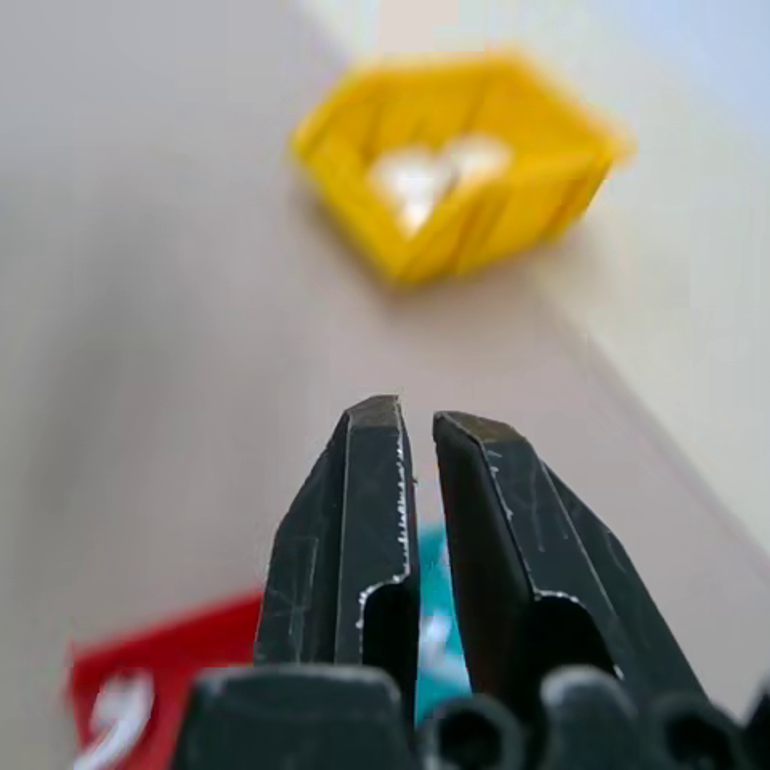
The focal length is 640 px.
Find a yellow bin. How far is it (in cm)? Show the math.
Location: (387, 108)
Endpoints: (365, 70), (538, 243)
Span in the image = sqrt((538 - 365)**2 + (243 - 70)**2) = 245 px
Actual span ~ 15.1 cm
Depth = focal length * actual span / span in the image = 640 * 15.1 / 245 = 39.4 cm
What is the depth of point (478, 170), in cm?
41.9
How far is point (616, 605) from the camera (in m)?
0.06
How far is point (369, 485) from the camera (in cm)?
6.9
